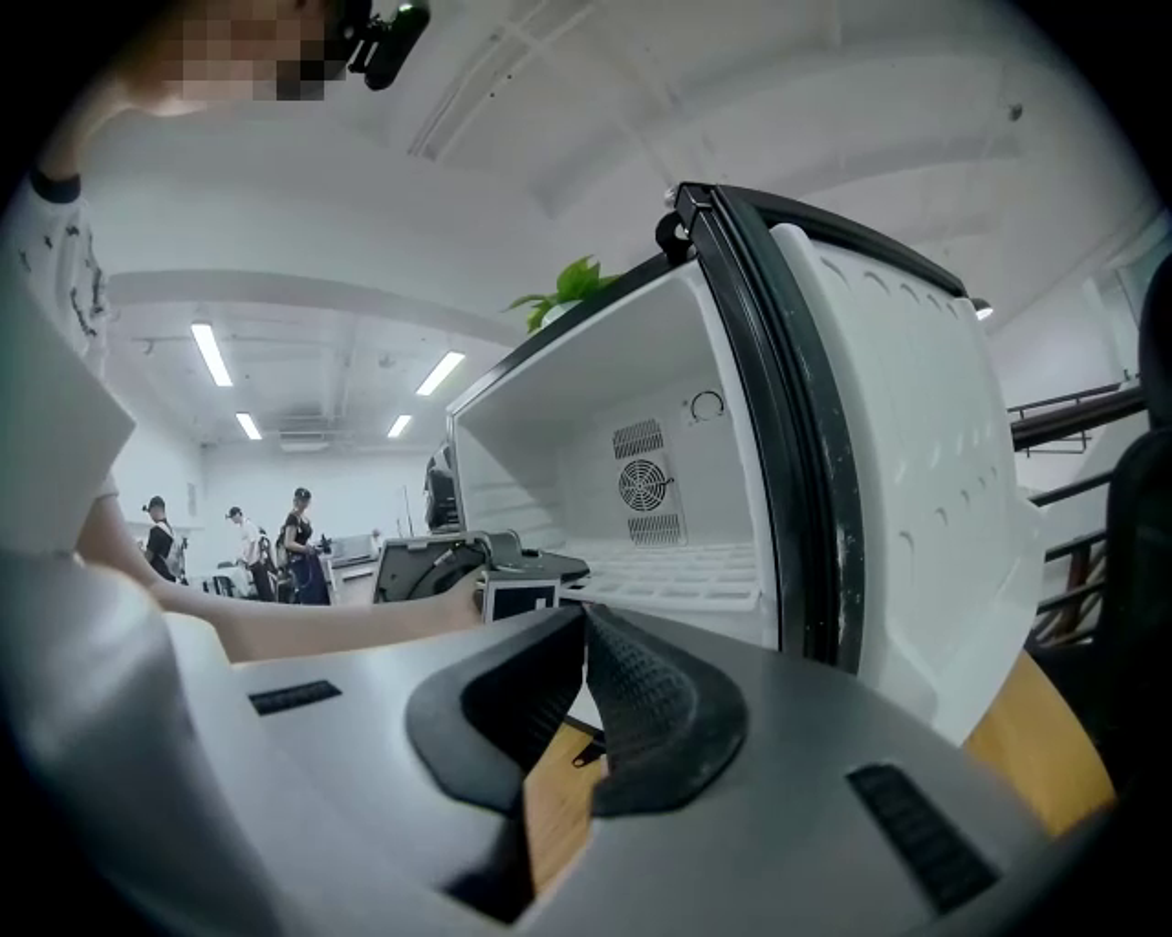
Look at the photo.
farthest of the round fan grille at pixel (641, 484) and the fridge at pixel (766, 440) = round fan grille
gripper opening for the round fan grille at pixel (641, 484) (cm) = 7.8
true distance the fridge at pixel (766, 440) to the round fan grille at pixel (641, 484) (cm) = 30.4
